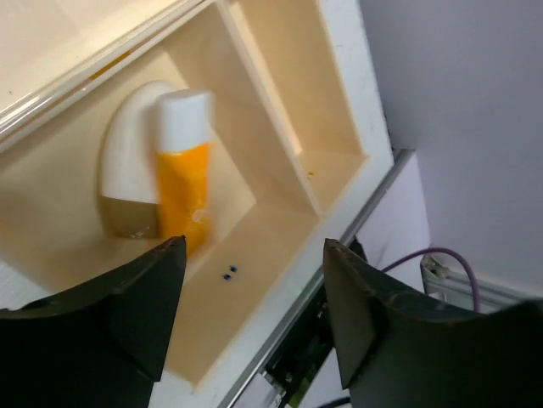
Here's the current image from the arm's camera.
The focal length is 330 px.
> Which way should the white-and-brown teardrop sponge at pixel [125, 174] slide to get farther from the centre of the photo, left or right?
A: left
B: right
A: left
> A person stands in front of the camera, facing it. Which of their hands, left or right, is farther from the orange tube at pixel [182, 183]?
A: left
B: right
A: left
